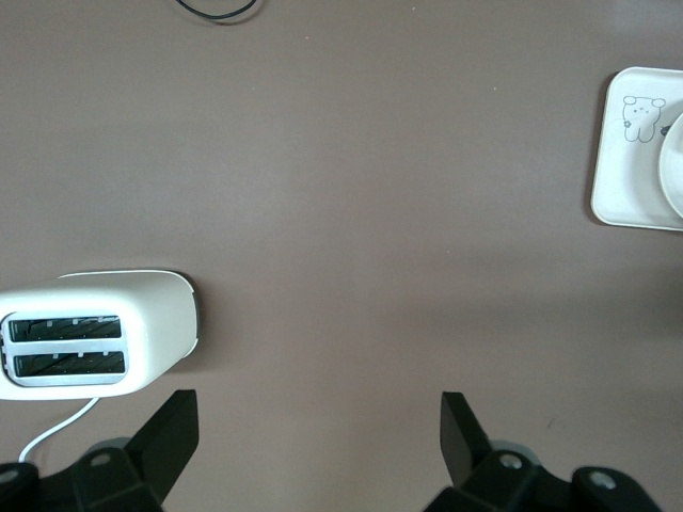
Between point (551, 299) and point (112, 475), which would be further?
point (551, 299)

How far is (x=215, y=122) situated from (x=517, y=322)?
533 millimetres

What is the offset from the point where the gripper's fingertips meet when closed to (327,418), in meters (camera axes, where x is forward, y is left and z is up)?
(0.470, 0.017, -0.181)

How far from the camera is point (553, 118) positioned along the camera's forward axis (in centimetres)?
59.0

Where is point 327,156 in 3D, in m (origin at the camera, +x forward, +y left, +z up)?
(0.596, 0.026, 0.150)

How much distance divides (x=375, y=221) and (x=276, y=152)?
0.17 metres

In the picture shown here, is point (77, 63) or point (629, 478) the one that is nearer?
point (629, 478)

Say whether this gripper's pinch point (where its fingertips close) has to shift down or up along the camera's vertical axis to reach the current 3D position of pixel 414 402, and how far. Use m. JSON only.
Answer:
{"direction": "down", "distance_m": 0.155}

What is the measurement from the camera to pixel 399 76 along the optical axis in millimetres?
585

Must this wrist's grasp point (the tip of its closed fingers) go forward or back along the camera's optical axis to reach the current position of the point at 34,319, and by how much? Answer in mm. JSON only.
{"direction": "forward", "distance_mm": 291}

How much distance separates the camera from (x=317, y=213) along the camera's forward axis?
604mm

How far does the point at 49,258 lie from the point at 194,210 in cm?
23.2

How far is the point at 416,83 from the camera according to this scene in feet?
1.92

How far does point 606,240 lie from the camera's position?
23.89 inches

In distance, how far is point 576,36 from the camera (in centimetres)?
57.9

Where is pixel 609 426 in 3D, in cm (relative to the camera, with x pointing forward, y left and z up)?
(63.4, -41.0, -25.6)

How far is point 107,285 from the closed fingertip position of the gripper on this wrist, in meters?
0.43

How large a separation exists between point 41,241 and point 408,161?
1.822ft

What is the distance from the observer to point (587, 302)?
0.62 metres

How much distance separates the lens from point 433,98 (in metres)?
0.59

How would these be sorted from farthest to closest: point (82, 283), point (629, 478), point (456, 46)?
1. point (456, 46)
2. point (82, 283)
3. point (629, 478)

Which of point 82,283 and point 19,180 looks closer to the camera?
point 82,283

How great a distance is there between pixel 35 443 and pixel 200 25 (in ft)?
2.21

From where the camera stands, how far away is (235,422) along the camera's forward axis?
63.6 cm

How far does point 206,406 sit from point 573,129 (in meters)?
0.68

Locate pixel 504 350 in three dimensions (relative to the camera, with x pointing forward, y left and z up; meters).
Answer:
(0.623, -0.241, -0.136)

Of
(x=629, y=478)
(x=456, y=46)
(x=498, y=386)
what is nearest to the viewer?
(x=629, y=478)
